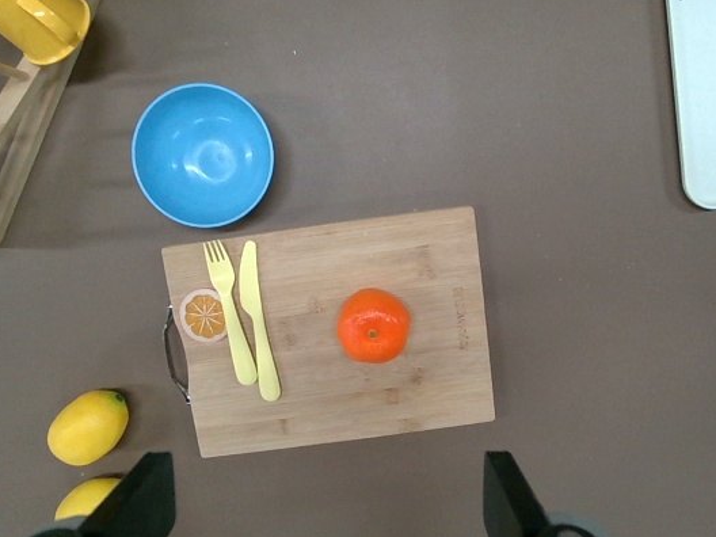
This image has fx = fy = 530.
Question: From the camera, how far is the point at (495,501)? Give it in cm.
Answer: 14

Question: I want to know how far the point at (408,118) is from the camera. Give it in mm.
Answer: 542

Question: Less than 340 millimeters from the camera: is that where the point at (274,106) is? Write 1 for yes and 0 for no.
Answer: 0

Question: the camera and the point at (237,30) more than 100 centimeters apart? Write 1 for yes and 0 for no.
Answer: 0

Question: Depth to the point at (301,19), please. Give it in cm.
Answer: 53

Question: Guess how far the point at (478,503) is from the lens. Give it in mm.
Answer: 598

